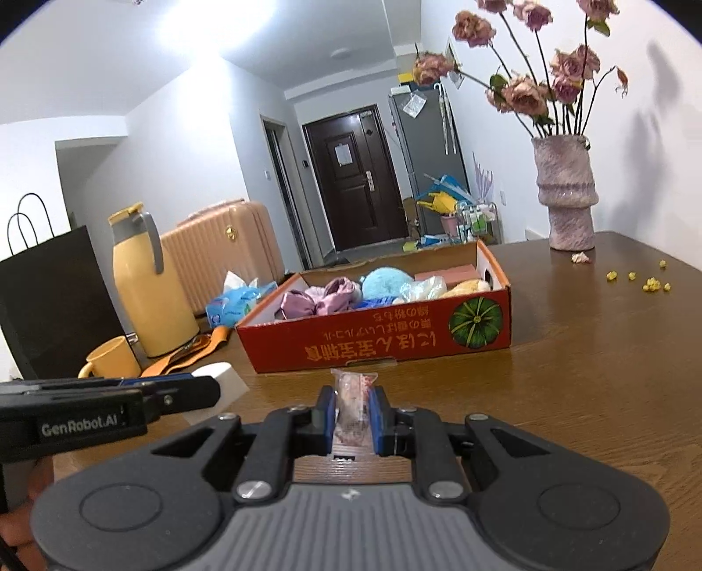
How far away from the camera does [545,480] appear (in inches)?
2.08

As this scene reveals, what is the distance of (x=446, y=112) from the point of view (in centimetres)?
252.4

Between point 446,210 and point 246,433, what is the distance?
9.015ft

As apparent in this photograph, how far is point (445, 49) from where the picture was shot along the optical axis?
1.741 meters

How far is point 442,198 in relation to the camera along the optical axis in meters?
2.555

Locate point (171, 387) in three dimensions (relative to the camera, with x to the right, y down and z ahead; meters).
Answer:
(-0.119, 0.046, 0.188)

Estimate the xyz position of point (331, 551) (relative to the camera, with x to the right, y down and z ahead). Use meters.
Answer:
(-0.003, 0.036, 0.041)

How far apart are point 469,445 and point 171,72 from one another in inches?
145.31

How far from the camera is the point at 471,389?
0.285 m

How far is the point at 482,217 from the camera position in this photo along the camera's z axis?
6.129ft

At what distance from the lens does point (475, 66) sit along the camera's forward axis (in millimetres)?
1330

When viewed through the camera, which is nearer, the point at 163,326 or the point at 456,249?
the point at 456,249

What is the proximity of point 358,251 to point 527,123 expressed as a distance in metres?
3.741

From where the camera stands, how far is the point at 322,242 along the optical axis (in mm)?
4612

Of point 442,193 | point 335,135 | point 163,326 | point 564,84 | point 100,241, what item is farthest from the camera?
point 335,135

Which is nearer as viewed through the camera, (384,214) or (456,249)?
(456,249)

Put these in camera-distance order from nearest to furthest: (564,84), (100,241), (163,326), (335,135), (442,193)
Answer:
(564,84) < (163,326) < (442,193) < (100,241) < (335,135)

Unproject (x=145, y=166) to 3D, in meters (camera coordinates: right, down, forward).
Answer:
(-2.225, -1.618, 2.711)

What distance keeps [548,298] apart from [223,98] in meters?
3.173

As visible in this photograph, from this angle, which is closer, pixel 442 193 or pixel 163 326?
pixel 163 326

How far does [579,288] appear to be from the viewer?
39.8 cm

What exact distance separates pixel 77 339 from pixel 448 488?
0.700m

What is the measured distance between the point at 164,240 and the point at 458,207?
81.20 inches
